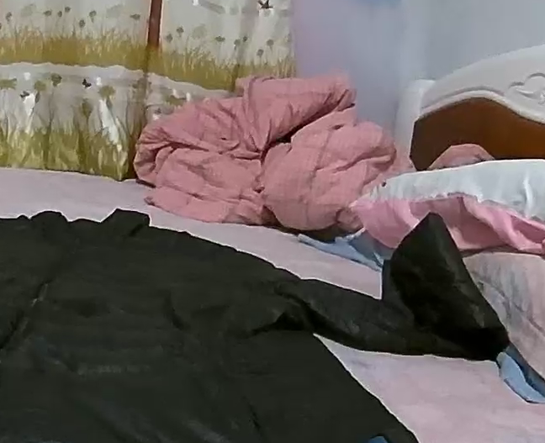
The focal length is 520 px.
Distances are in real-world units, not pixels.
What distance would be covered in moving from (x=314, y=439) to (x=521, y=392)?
277mm

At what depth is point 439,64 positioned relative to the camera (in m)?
1.617

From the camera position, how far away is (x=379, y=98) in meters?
1.685

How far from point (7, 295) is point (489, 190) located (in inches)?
22.36

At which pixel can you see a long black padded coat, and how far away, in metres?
(75, 377), 0.290 metres

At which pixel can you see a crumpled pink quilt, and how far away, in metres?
(260,158), 1.209 metres

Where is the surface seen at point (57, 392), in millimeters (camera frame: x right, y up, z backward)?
(-118, -96, -259)

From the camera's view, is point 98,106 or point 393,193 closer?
point 393,193

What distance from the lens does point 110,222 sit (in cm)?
71.2

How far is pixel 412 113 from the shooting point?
1641 mm

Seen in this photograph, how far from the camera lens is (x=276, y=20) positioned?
153.6 centimetres

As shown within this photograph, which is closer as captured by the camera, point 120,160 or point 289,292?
point 289,292

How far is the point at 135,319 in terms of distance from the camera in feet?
1.406

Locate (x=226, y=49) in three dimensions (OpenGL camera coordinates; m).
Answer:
(-0.118, 0.519, -1.497)

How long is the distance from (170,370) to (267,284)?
25.9cm

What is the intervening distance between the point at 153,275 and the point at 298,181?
536mm

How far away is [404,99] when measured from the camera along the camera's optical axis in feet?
5.495

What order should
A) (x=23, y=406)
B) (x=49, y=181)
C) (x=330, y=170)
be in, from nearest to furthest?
(x=23, y=406)
(x=330, y=170)
(x=49, y=181)

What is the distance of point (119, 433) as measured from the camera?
0.783 ft
